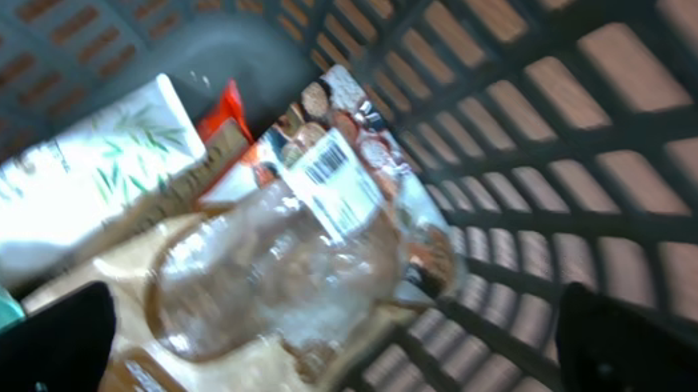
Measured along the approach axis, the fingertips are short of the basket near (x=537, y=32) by 2.0 in.
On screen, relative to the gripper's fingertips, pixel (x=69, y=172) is higher.
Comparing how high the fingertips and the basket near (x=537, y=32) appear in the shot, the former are lower.
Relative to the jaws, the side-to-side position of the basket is 2.3 in to the right.
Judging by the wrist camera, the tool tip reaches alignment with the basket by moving up.
